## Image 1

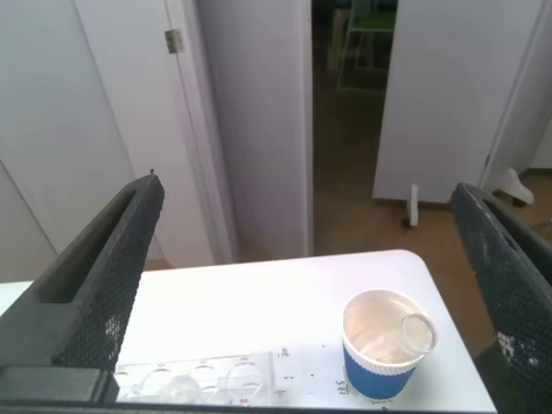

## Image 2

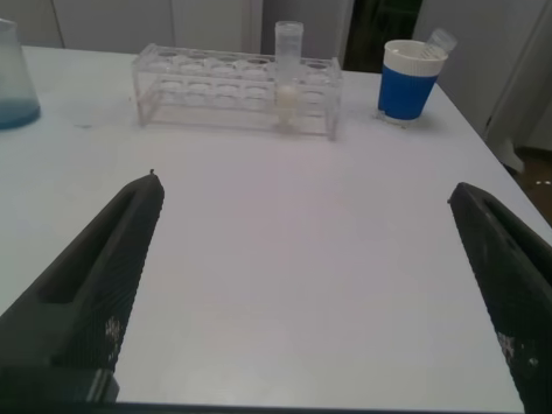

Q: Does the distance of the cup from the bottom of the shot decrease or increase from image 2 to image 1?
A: decrease
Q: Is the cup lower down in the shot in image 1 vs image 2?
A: yes
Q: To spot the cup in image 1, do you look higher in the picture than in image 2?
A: no
